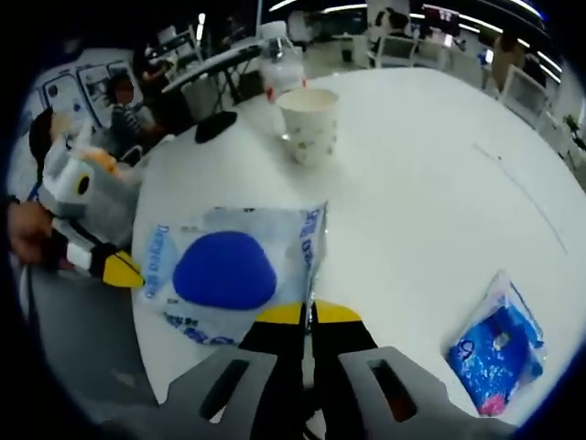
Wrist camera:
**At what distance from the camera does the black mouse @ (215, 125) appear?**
13.3 inches

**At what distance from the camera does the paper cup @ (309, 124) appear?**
7.0 inches

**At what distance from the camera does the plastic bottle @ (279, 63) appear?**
7.2 inches

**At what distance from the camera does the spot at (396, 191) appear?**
7.6 inches

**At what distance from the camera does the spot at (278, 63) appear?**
7.2 inches

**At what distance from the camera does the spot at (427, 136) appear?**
9.7 inches

